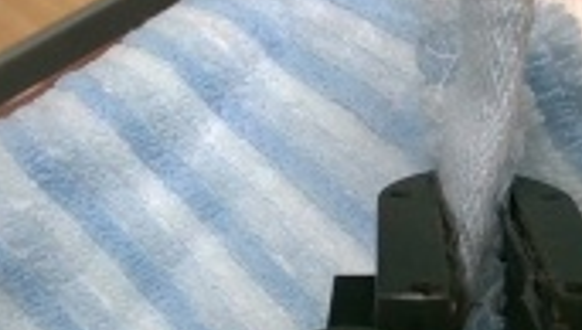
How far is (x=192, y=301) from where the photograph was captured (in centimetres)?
13.1

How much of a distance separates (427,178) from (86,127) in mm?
70

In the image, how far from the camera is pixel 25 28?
1.203 feet

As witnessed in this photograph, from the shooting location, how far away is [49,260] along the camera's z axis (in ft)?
0.443

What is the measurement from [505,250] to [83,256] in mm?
77

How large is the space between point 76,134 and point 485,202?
0.083m

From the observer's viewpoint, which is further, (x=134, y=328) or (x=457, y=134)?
(x=134, y=328)

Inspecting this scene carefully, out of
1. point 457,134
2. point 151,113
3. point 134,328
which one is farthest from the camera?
point 151,113

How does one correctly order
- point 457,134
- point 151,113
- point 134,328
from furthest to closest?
point 151,113 > point 134,328 > point 457,134

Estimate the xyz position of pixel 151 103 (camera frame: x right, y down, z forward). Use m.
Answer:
(-0.027, -0.012, 0.154)

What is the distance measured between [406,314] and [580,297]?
1.8cm

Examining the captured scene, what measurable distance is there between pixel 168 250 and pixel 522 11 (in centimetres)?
7.5

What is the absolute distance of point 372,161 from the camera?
0.135m

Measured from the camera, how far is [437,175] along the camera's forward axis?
0.373ft

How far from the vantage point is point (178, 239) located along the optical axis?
5.49 inches

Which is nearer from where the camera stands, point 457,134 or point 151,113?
point 457,134

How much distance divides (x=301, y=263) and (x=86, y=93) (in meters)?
0.057

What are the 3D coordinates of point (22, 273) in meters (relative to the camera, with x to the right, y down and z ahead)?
(-0.045, 0.019, 0.133)

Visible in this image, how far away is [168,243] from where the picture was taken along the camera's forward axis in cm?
13.9

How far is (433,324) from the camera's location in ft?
0.246

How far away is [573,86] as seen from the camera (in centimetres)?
11.5

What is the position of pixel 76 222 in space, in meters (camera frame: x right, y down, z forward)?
(-0.038, 0.011, 0.140)
